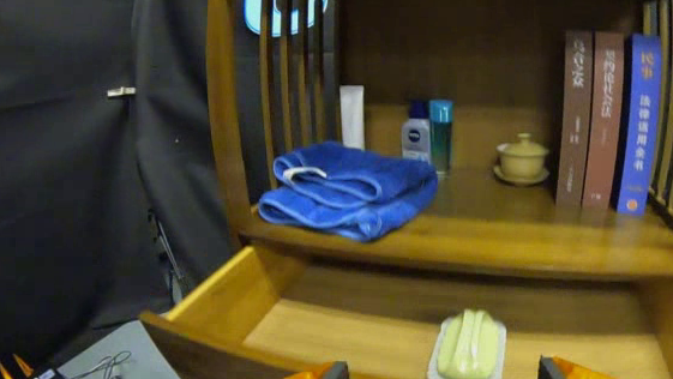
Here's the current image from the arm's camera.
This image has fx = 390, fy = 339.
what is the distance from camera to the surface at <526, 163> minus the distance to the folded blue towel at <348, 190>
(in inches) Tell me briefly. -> It's 3 inches deeper.
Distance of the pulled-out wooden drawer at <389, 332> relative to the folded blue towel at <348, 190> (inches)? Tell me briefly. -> My estimate is 8 inches.
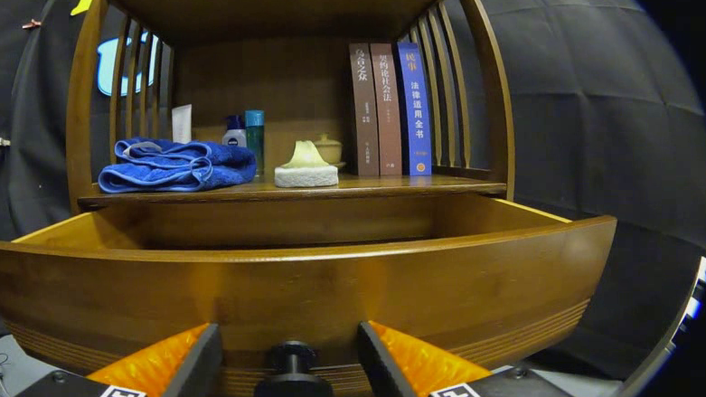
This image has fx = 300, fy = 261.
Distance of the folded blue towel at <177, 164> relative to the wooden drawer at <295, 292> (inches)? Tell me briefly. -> My estimate is 11 inches.
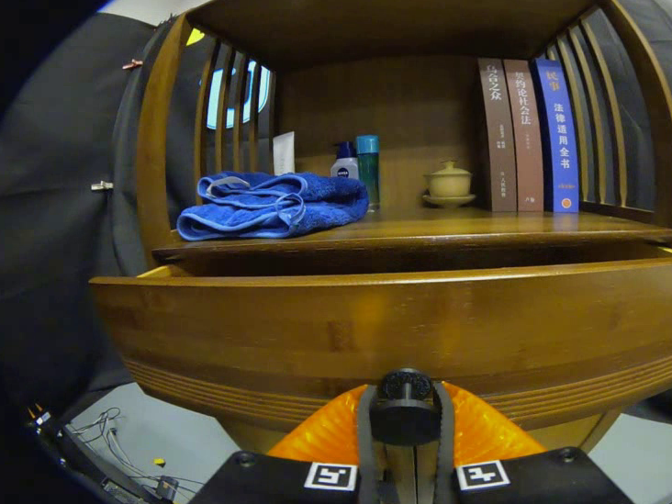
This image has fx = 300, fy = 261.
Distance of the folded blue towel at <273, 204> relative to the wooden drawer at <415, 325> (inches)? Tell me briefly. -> My estimate is 8 inches.
